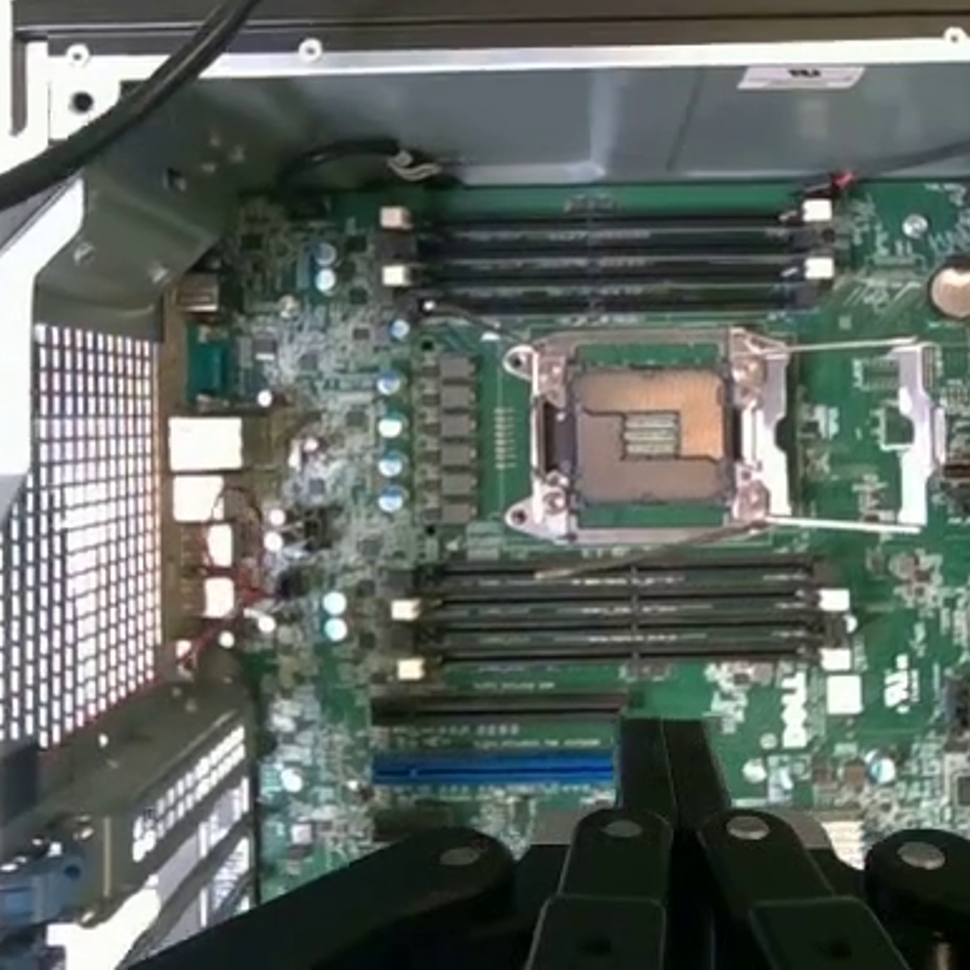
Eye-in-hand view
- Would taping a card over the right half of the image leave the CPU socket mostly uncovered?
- No.
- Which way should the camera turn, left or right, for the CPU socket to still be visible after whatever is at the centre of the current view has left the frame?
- Right.
